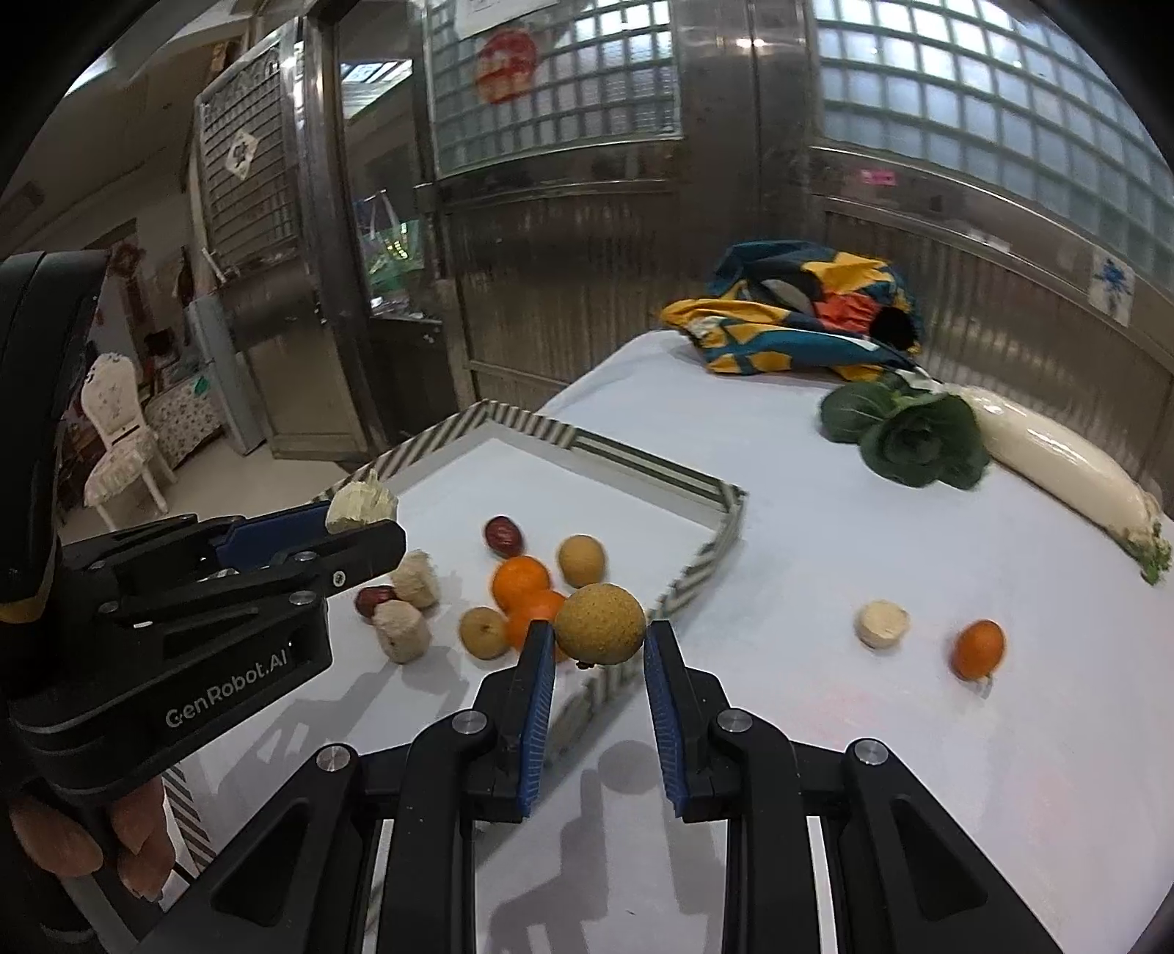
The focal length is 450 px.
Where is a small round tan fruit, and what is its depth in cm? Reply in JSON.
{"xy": [601, 621], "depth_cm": 11.6}
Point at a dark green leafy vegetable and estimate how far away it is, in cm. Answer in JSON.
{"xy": [858, 405], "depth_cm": 33.6}
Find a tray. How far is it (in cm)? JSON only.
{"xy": [666, 521], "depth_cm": 27.8}
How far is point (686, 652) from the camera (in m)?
0.210
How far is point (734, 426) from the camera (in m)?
0.369
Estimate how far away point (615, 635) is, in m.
0.116
